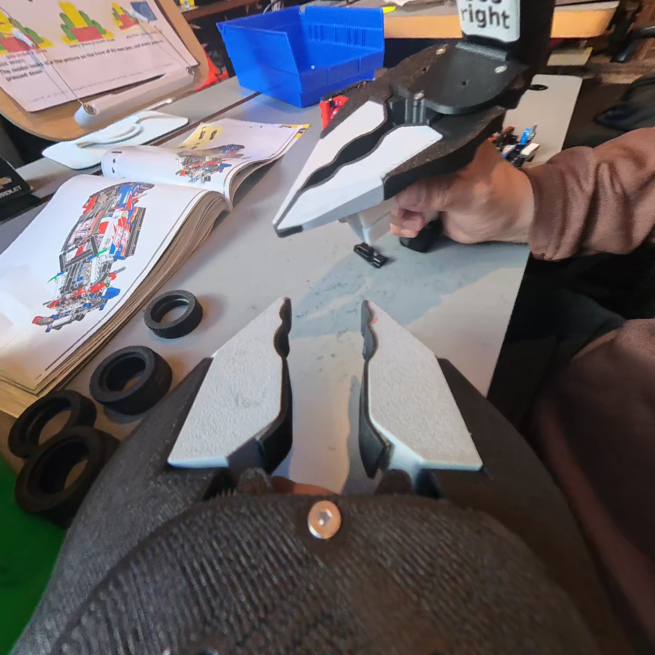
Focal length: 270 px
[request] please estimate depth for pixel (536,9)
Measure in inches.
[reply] 5.4
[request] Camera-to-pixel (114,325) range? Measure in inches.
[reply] 9.0
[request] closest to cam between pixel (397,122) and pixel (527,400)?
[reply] pixel (397,122)
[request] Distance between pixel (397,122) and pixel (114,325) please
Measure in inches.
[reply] 10.4
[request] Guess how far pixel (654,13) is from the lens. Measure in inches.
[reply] 93.3
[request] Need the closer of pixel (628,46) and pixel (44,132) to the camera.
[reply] pixel (44,132)
